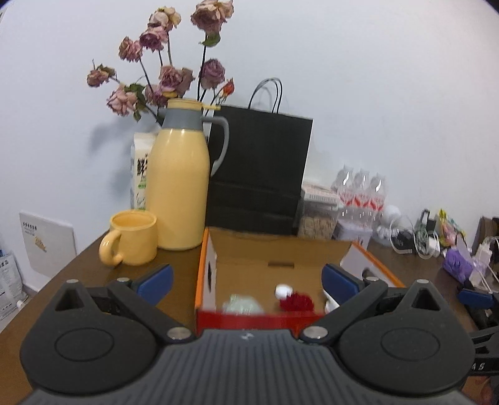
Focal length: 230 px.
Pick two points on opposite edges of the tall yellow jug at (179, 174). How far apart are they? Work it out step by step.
Physical size ≈ 13.1 cm
Edge pixels: (147, 165), (208, 182)
Size in the image = √((208 − 147)² + (182 − 165)²) = 63 px
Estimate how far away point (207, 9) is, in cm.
28.8
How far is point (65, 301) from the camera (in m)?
0.07
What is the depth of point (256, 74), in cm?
60.3
